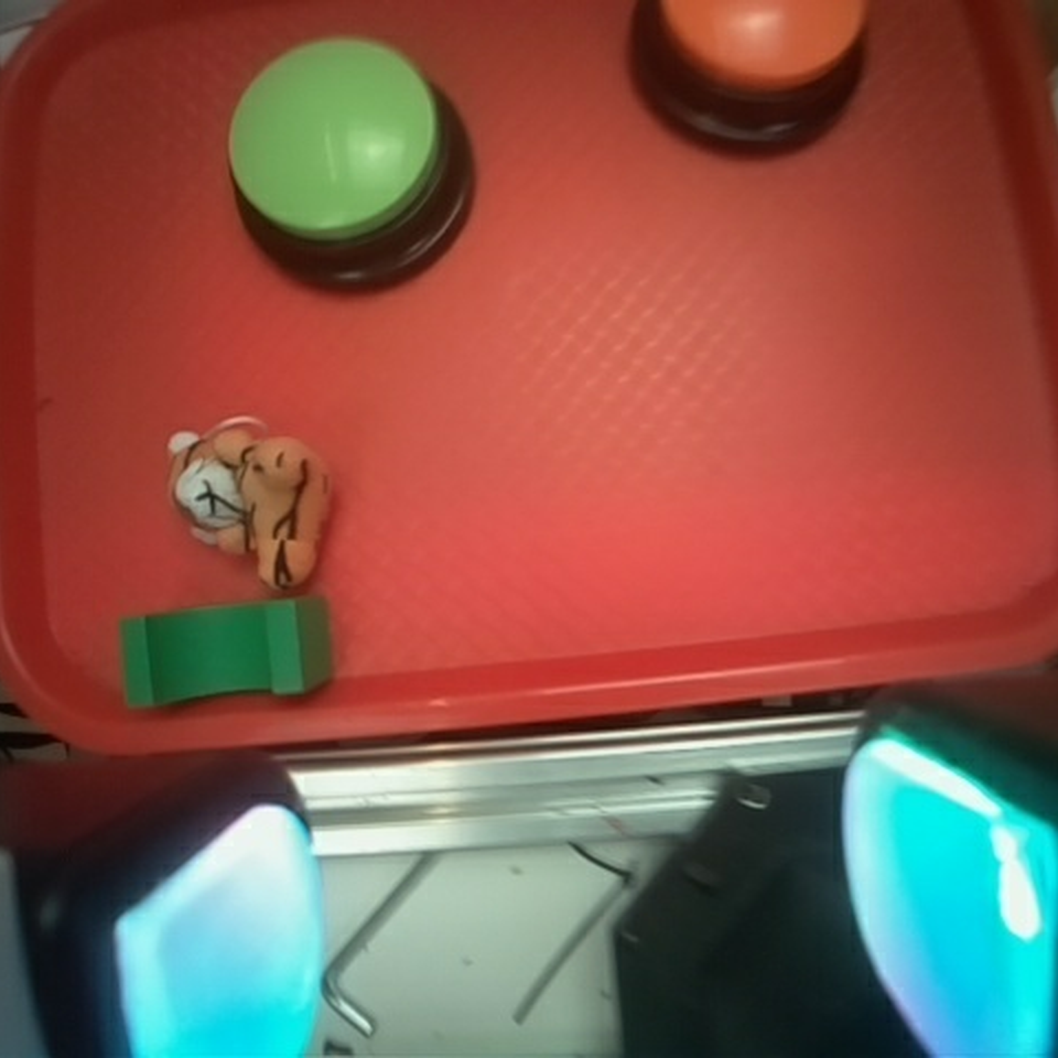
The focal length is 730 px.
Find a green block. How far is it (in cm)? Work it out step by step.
Position in the image: (225, 655)
Edges: (121, 662), (330, 643)
Apparent size = √((330 - 121)² + (662 - 643)²) = 210 px
Real size ≈ 6.5 cm
Depth = focal length × real size / apparent size = 730 × 6.5 / 210 = 22.6 cm
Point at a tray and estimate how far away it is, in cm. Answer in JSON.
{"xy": [799, 439], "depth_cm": 26.2}
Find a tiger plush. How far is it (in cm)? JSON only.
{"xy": [254, 505], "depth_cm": 23.1}
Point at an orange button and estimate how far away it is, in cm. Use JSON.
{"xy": [761, 49], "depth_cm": 24.2}
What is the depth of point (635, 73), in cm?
27.2
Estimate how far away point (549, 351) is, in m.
0.266
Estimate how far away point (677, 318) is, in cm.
26.6
